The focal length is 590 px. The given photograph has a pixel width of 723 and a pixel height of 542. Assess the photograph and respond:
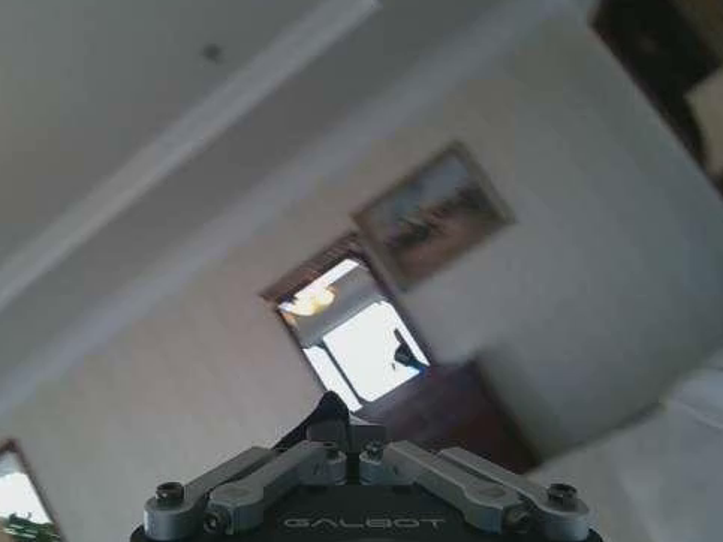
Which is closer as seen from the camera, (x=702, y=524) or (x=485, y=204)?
(x=702, y=524)

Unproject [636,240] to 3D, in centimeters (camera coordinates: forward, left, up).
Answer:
(333.9, -150.4, 16.4)

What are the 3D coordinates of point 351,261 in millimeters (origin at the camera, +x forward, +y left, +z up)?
(3650, 71, 57)

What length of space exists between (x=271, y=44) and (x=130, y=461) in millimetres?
2897

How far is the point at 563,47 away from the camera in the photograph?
347.7 cm

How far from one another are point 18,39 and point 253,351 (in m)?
2.30

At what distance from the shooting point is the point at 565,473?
57.68 inches

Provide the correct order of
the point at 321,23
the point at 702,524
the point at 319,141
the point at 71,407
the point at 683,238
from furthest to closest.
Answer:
the point at 71,407 > the point at 319,141 > the point at 683,238 > the point at 321,23 > the point at 702,524

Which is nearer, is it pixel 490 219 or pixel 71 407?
pixel 490 219

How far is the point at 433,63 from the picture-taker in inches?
139.77

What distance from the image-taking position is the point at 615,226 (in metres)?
3.37

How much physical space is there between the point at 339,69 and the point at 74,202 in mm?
1515

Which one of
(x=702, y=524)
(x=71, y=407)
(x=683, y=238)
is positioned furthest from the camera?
(x=71, y=407)

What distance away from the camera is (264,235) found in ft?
12.44

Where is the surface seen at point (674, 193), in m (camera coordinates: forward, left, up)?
(3.309, -1.682, 0.412)

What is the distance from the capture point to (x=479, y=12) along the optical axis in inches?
134.07

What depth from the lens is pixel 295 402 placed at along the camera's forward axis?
3.69 metres

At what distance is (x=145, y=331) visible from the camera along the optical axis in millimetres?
3932

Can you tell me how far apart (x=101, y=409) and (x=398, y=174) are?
2614 millimetres

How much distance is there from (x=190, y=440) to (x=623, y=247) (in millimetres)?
2921

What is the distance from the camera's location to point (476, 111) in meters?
3.56

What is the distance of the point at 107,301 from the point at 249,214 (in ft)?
3.73
